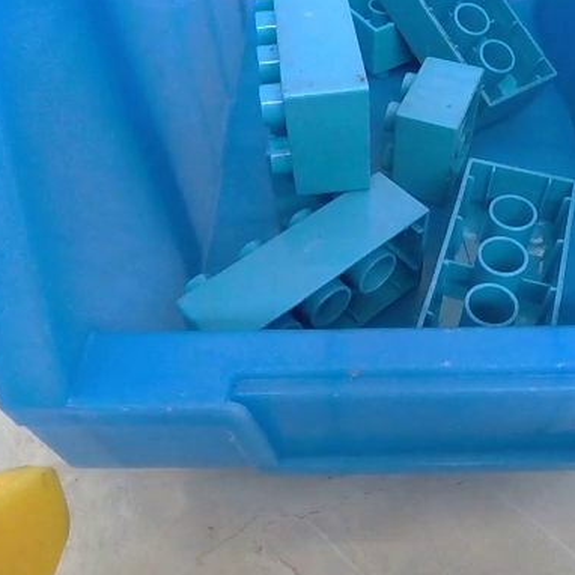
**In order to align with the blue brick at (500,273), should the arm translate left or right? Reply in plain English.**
Relative to the gripper, the blue brick at (500,273) is on the right.

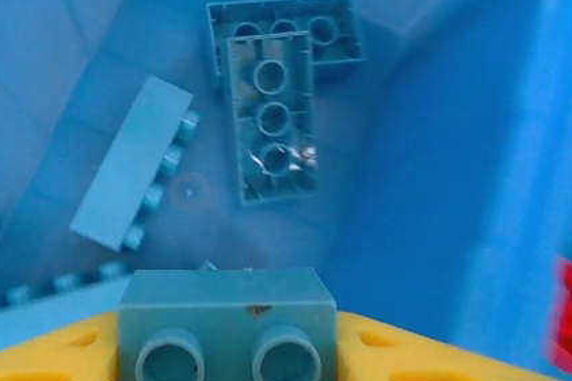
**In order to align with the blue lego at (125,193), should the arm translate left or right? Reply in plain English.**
Relative to the gripper, the blue lego at (125,193) is on the left.

